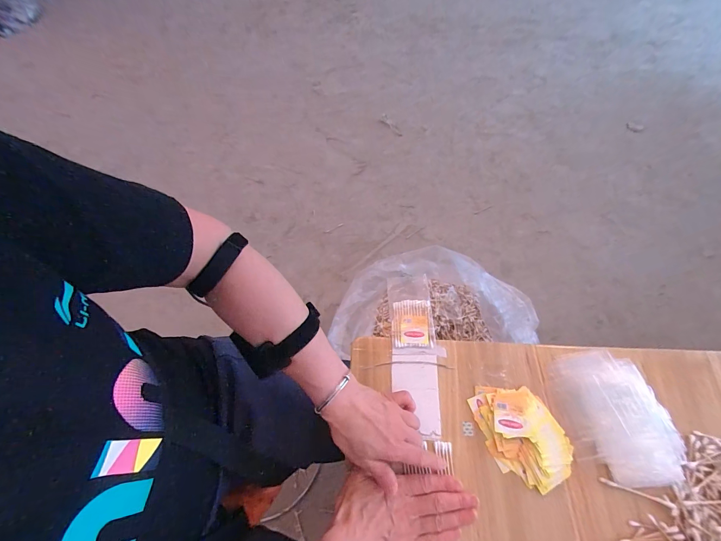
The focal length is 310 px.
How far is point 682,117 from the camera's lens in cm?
154.8

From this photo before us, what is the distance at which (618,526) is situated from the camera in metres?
0.360

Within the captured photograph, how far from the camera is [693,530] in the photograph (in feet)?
1.136

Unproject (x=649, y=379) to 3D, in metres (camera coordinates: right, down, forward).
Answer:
(0.396, 0.149, 0.429)

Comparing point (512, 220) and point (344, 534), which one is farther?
point (512, 220)

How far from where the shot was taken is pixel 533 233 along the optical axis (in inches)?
48.65

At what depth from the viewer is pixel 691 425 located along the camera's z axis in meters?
0.404

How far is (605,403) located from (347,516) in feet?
1.129

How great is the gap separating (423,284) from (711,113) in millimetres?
2095

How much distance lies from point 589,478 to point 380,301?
0.663 metres

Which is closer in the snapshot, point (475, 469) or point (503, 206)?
point (475, 469)

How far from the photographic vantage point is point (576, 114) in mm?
1603

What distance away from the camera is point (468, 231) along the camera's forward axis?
1.258 metres

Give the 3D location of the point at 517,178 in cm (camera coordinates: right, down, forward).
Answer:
(69.6, -40.5, 138.8)

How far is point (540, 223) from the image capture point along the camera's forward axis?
1.253 metres

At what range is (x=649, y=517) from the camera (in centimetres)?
35.6

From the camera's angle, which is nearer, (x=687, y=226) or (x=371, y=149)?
(x=687, y=226)

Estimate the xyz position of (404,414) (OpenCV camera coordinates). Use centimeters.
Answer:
(5.5, 18.0, 39.1)

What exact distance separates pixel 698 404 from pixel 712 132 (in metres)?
1.797

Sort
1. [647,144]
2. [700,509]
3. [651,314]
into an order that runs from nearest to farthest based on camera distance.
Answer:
1. [700,509]
2. [651,314]
3. [647,144]

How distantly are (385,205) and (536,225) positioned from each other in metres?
0.618

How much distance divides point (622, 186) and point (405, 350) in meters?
1.423

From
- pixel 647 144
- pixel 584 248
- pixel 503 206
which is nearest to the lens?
pixel 584 248
